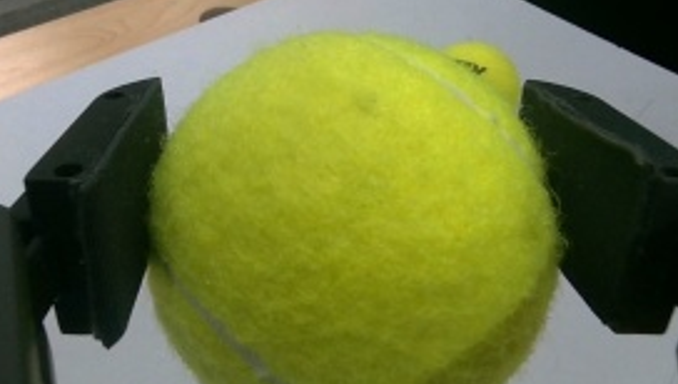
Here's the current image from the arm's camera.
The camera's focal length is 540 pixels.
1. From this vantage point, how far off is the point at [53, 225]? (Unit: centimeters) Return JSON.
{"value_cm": 7.5}
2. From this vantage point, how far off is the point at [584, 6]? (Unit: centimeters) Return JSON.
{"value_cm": 106.8}
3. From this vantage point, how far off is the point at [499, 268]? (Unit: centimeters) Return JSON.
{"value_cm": 8.1}
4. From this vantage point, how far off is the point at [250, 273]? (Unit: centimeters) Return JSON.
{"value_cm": 8.0}
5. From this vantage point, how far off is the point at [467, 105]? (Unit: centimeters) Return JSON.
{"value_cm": 8.8}
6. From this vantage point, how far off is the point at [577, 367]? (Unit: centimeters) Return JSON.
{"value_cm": 28.0}
